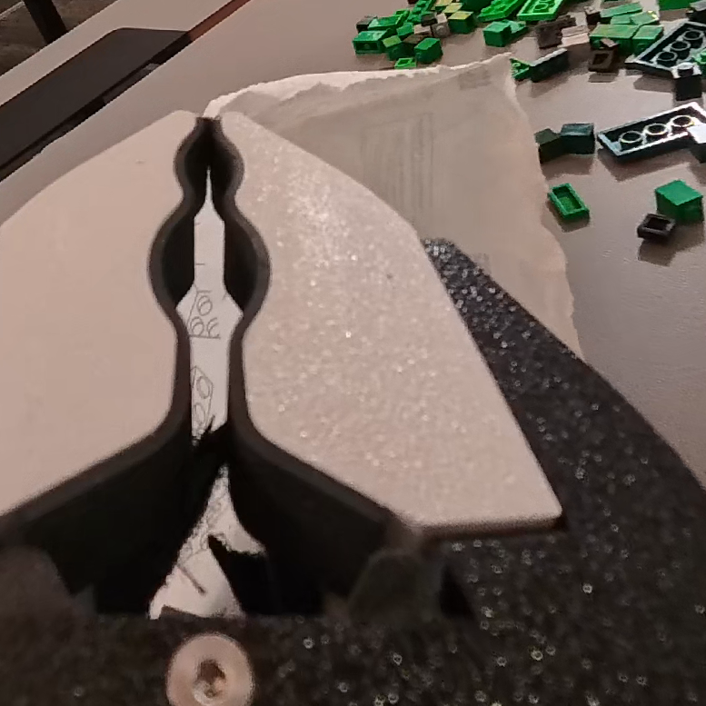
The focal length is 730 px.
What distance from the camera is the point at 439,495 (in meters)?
0.074

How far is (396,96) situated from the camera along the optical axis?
5.96 inches

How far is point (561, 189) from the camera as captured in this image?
25.4cm

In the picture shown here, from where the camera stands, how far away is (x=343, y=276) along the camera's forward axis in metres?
0.092

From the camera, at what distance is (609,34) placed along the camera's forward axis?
0.299 m

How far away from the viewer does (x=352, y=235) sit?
3.84 inches

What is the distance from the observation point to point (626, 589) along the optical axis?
0.232 ft
